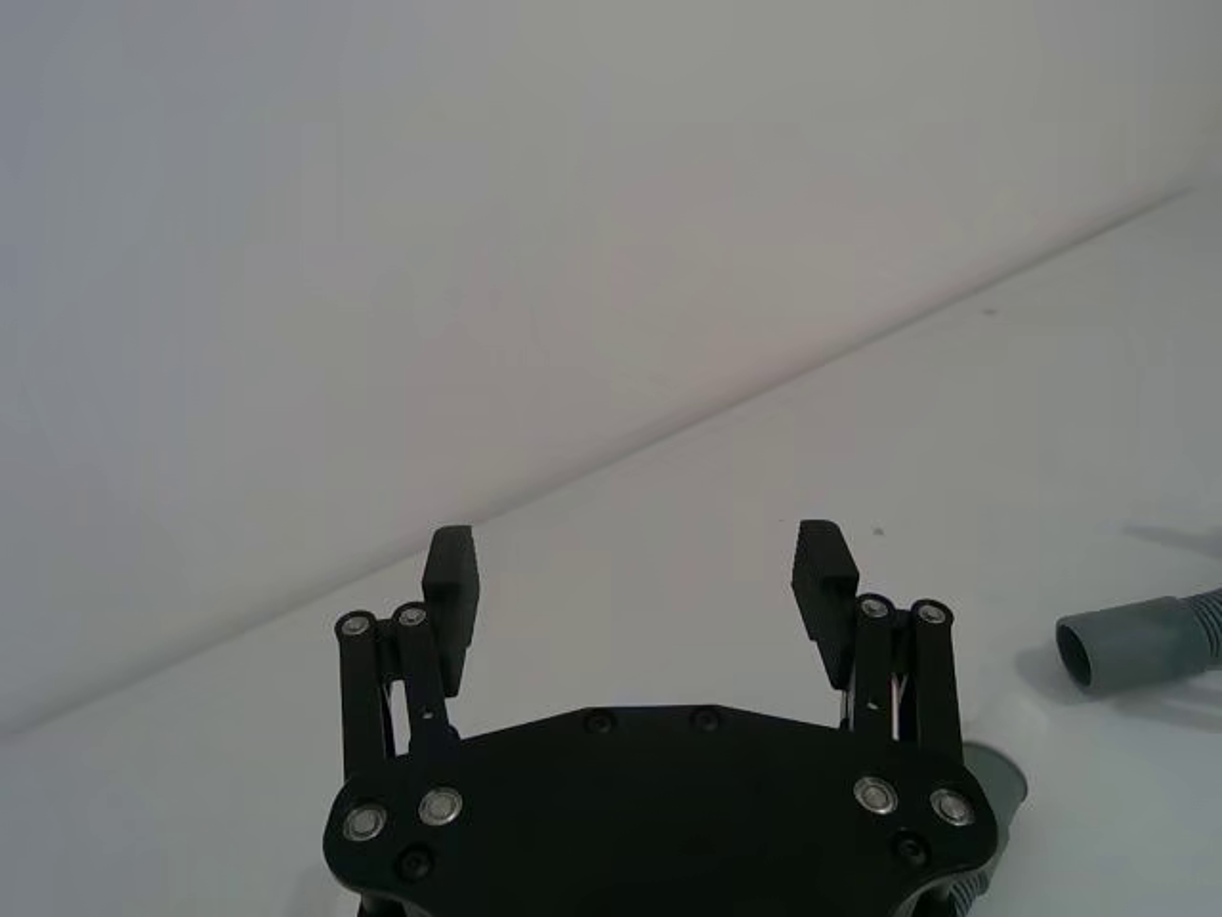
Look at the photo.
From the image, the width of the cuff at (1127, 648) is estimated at 2.6 centimeters.
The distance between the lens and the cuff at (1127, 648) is 24.9 centimeters.
